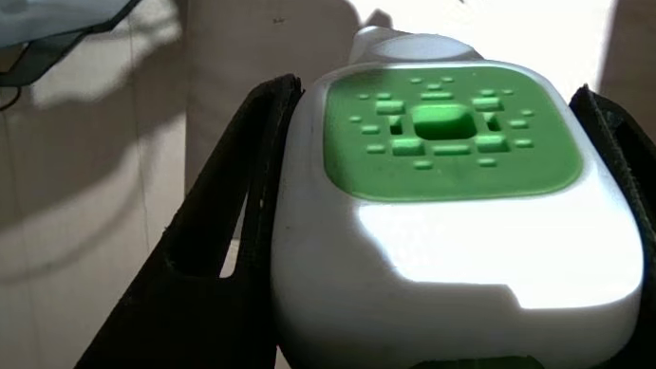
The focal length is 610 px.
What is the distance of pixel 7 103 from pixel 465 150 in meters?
1.107

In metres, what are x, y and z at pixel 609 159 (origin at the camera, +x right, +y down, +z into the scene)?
(0.043, -0.004, 0.091)

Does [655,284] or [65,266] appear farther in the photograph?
[65,266]

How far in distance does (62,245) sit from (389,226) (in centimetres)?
116.5

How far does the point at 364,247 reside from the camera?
0.247 ft

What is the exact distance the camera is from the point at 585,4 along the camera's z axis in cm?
29.9

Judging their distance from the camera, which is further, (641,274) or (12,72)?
(12,72)

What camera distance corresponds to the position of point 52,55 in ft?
2.694

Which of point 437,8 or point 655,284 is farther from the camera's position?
point 437,8

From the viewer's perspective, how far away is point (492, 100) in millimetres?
92

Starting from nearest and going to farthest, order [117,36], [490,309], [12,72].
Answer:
[490,309]
[12,72]
[117,36]

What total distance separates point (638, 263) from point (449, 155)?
2.8cm

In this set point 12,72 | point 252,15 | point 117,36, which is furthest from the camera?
point 117,36

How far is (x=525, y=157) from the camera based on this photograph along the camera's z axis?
0.269ft

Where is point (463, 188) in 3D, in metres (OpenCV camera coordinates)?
(0.018, 0.000, 0.079)

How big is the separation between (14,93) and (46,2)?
31.8cm

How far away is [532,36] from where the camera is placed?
11.78 inches

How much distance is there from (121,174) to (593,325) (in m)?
1.102

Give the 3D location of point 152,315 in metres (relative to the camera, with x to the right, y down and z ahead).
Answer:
(-0.020, 0.015, 0.075)

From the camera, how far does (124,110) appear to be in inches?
42.10

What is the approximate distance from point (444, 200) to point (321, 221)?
0.052 ft

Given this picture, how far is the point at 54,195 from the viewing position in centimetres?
110.8

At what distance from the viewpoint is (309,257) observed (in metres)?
0.076
